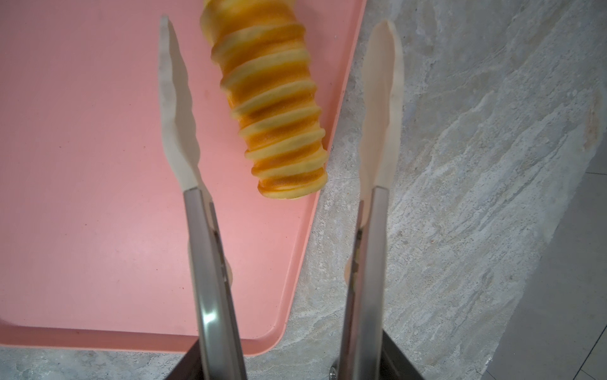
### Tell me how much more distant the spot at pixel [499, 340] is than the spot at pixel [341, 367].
24.3 cm.

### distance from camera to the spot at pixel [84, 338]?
19.5 cm.

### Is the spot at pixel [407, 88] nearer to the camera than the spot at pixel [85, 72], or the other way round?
The spot at pixel [85, 72].

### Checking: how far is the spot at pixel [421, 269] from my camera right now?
25.1 cm.

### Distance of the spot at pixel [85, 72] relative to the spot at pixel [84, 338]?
21.2 cm.

